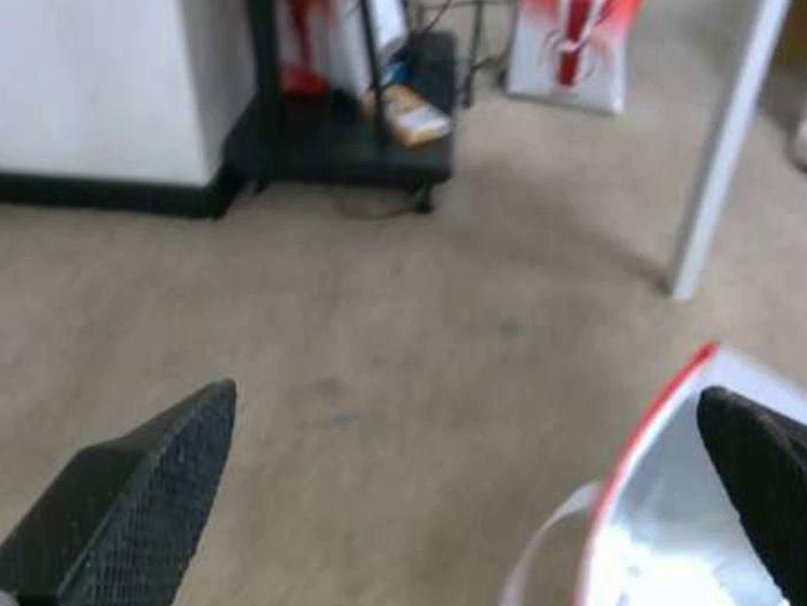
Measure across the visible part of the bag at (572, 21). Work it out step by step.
Actual size ≈ 24.7 cm
Opposite edges: (519, 12), (627, 32)
Size in pixels = √((627 - 519)² + (32 - 12)²) = 110 px
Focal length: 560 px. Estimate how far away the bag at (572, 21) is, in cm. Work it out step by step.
Distance from the camera = focal length · actual size / size in pixels = 560 · 24.7 / 110 = 125.7 cm
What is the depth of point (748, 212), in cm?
108.2
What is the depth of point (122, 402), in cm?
68.7
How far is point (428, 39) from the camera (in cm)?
135.8
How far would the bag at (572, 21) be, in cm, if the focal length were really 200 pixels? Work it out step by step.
Distance from the camera = focal length · actual size / size in pixels = 200 · 24.7 / 110 = 44.9 cm
